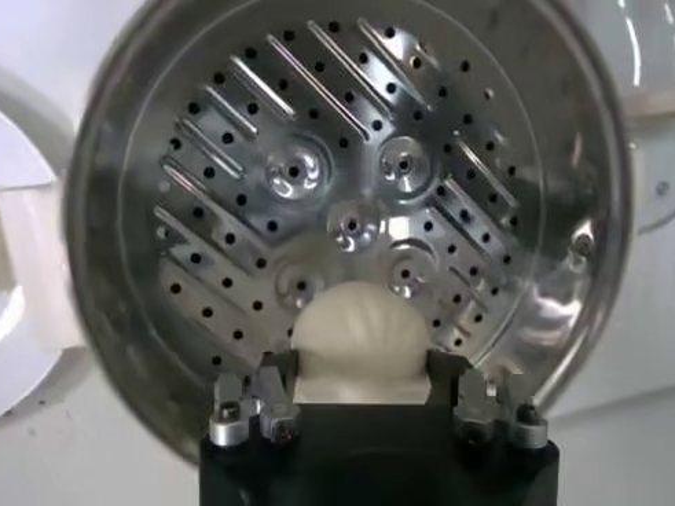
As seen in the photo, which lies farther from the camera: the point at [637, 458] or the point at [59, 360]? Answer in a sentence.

The point at [637, 458] is more distant.

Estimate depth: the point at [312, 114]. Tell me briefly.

Looks like 10.6in.

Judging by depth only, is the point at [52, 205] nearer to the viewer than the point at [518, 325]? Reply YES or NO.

YES

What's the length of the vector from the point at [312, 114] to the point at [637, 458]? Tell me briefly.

About 19.8in, straight-line.

